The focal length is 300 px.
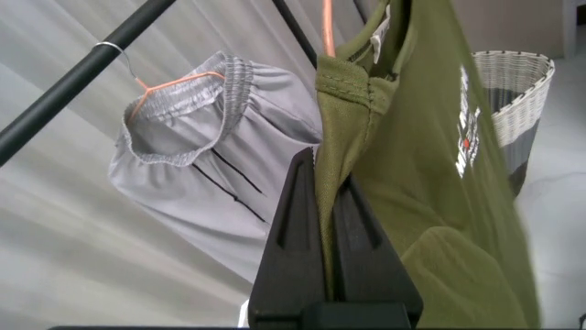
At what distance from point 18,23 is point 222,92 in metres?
0.75

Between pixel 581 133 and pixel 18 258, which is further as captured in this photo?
pixel 581 133

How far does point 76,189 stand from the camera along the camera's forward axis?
2.956 feet

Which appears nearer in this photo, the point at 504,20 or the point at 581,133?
the point at 581,133

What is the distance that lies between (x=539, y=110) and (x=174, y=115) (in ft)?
3.07

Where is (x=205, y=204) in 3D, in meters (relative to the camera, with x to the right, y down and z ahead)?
(-0.172, 0.078, 0.600)

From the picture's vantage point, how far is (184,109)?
487 millimetres

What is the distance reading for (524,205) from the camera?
101.0cm

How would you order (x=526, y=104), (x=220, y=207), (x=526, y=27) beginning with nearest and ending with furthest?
(x=220, y=207) < (x=526, y=104) < (x=526, y=27)

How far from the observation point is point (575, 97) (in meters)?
1.14

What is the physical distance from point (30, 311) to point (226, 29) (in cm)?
115.1

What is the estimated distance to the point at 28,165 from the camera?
0.82 meters

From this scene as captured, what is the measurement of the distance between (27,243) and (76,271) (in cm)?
15.9

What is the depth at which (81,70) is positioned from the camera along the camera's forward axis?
397 millimetres

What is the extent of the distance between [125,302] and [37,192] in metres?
0.46

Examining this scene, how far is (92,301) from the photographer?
950 millimetres

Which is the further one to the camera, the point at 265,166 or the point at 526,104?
the point at 526,104

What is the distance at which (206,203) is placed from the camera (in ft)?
1.96

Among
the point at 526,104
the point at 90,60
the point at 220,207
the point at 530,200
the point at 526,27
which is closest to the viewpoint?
the point at 90,60

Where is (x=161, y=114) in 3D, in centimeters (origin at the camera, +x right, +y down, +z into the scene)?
(-21.5, -8.6, 49.3)

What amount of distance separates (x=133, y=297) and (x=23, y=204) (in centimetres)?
45.6

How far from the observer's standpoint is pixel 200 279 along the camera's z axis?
121.3 centimetres

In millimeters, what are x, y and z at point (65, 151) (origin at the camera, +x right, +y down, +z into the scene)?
(-671, -43, 877)
